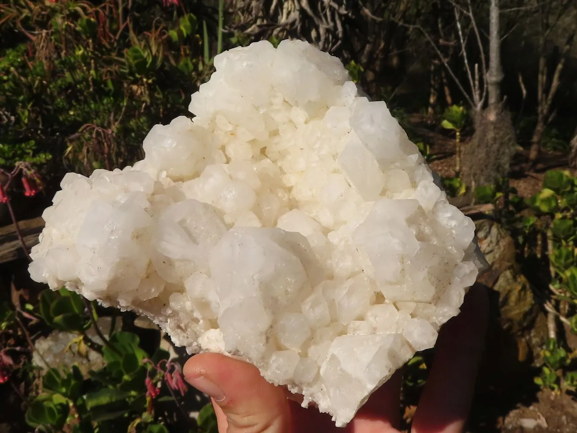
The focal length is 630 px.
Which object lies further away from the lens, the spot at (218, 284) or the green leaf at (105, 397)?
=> The green leaf at (105, 397)
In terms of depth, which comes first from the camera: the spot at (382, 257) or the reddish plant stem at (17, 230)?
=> The spot at (382, 257)
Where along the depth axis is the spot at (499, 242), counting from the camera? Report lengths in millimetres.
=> Approx. 1029 millimetres
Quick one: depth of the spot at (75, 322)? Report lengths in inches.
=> Approx. 35.5 inches
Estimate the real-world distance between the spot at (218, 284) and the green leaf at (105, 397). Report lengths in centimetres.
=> Approx. 42.3 centimetres
